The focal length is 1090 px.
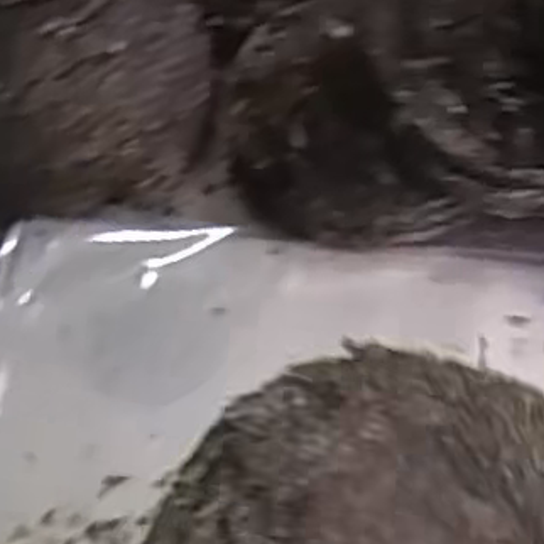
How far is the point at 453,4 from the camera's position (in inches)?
26.90

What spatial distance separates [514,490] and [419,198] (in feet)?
1.26

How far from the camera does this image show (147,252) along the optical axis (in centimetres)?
72.6

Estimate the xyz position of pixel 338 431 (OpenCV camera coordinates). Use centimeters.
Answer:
(1.8, 4.3, 29.8)

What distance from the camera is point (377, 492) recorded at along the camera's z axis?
0.986 feet

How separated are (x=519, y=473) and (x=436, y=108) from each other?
0.38 meters

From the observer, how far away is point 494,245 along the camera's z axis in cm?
74.3

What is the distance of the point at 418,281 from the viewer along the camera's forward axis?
28.16 inches

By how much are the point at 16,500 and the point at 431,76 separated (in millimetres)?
367

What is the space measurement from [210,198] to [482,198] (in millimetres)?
199

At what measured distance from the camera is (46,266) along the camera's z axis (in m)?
0.74

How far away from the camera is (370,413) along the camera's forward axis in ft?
1.00

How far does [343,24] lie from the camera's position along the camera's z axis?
77.4cm

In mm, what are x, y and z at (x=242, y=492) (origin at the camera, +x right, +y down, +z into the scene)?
(-7, 55, 278)

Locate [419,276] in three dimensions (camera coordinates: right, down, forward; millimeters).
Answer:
(97, 2, 716)

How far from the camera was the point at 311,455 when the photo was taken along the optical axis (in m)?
0.29

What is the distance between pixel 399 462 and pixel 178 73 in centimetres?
46.2
